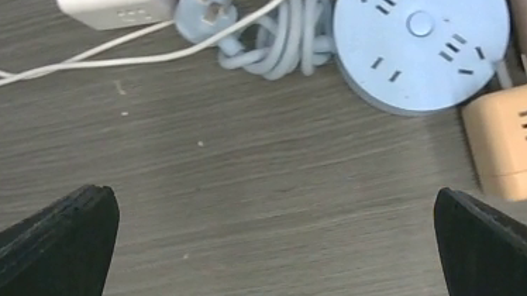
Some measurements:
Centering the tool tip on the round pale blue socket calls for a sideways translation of 3 inches to the right.
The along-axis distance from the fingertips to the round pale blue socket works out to 6 inches.
